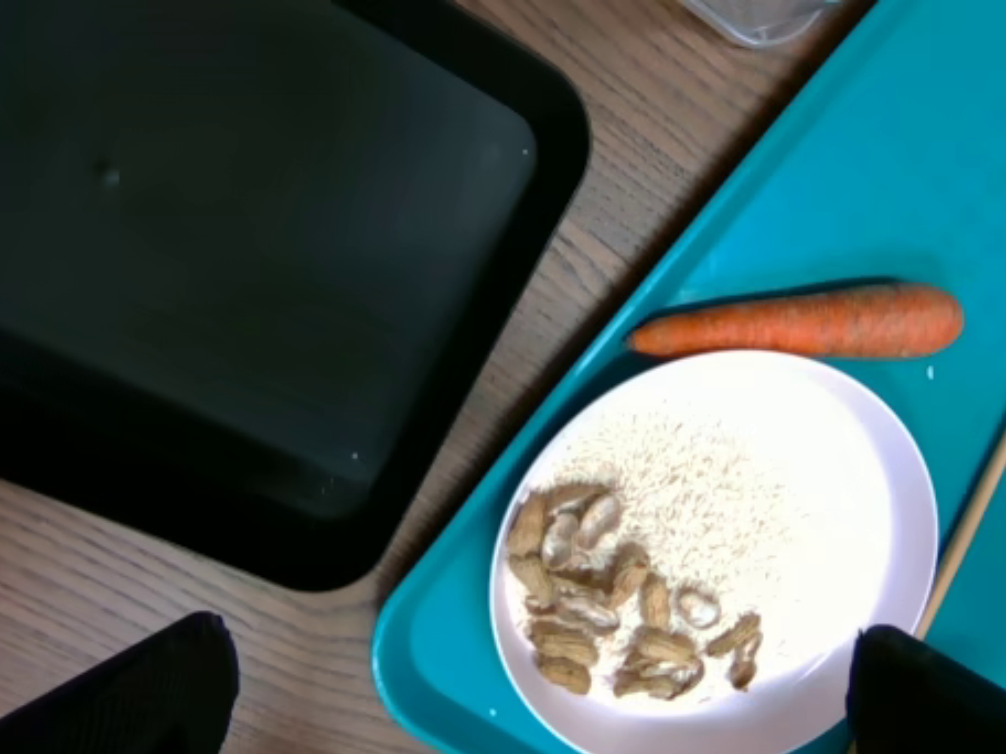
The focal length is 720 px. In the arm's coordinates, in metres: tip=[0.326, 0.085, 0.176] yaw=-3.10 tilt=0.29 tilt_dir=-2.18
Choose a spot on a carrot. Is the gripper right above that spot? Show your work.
Carrot: pixel (887, 320)
Where the gripper would land: (461, 391)
Offset right in the picture: about 0.161 m
Offset up in the picture: about 0.022 m
Picture right, in the arm's axes = (cos(yaw), sin(yaw)) = (cos(-3.10), sin(-3.10)) = (-0.999, -0.042)
Picture up, in the arm's axes = (-sin(yaw), cos(yaw)) = (0.042, -0.999)
Move = offset right * picture right + offset up * picture up = 0.161 * (-0.999, -0.042) + 0.022 * (0.042, -0.999) = (-0.160, -0.029) m
New position = tip + move = (0.326, 0.085) + (-0.160, -0.029) = (0.166, 0.056) m
Length of the move = sqrt((-0.160)^2 + (-0.029)^2) = 0.163 m
Lined up (within 0.02 m)? 0.163 >= 0.02, so no
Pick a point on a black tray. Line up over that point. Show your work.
Black tray: pixel (197, 217)
Where the gripper would land: (461, 391)
Offset right in the picture: about -0.086 m
Offset up in the picture: about 0.059 m
Picture right, in the arm's axes = (cos(yaw), sin(yaw)) = (cos(-3.10), sin(-3.10)) = (-0.999, -0.042)
Picture up, in the arm's axes = (-sin(yaw), cos(yaw)) = (0.042, -0.999)
Move = offset right * picture right + offset up * picture up = -0.086 * (-0.999, -0.042) + 0.059 * (0.042, -0.999) = (0.088, -0.055) m
New position = tip + move = (0.326, 0.085) + (0.088, -0.055) = (0.414, 0.030) m
Length of the move = sqrt(0.088^2 + (-0.055)^2) = 0.104 m
Lined up before moving (within 0.02 m)? 0.104 >= 0.02, so no
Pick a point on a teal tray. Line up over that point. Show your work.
Teal tray: pixel (1000, 162)
Where the gripper would land: (461, 391)
Offset right in the picture: about 0.213 m
Offset up in the picture: about 0.082 m
Picture right, in the arm's axes = (cos(yaw), sin(yaw)) = (cos(-3.10), sin(-3.10)) = (-0.999, -0.042)
Picture up, in the arm's axes = (-sin(yaw), cos(yaw)) = (0.042, -0.999)
Move = offset right * picture right + offset up * picture up = 0.213 * (-0.999, -0.042) + 0.082 * (0.042, -0.999) = (-0.209, -0.091) m
New position = tip + move = (0.326, 0.085) + (-0.209, -0.091) = (0.117, -0.006) m
Length of the move = sqrt((-0.209)^2 + (-0.091)^2) = 0.228 m
Lined up before moving (within 0.02 m)? 0.228 >= 0.02, so no
